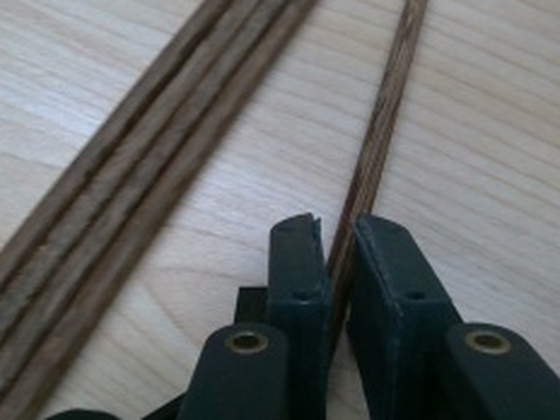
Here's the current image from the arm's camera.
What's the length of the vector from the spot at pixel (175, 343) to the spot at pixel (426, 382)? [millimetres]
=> 55
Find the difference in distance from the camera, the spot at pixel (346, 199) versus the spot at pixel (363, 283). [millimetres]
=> 33
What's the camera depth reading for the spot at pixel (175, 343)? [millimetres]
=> 109
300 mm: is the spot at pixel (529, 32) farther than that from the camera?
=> no
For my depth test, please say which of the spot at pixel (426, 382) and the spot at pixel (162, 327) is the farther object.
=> spot at pixel (162, 327)
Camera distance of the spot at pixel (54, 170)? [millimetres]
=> 122
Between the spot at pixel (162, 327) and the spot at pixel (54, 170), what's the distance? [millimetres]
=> 45
